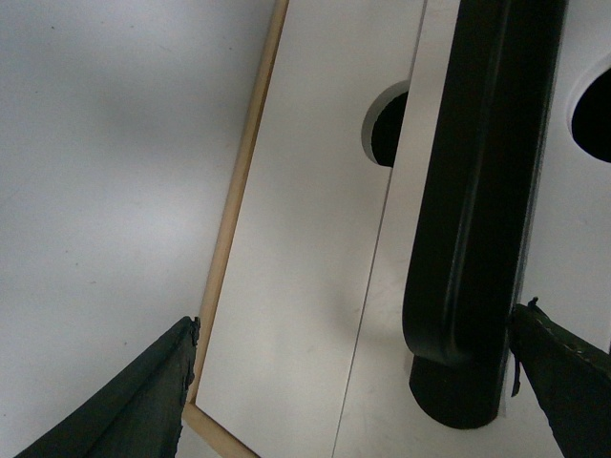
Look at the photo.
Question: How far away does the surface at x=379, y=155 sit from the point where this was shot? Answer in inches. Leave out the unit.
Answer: 6.8

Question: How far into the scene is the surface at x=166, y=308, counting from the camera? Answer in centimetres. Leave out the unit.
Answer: 22.0

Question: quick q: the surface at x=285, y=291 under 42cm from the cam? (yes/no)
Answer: yes

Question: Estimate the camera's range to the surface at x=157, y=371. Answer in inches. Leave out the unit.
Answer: 3.1

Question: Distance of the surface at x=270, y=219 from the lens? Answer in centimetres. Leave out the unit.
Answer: 20.8

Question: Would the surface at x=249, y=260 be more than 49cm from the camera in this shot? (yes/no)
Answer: no

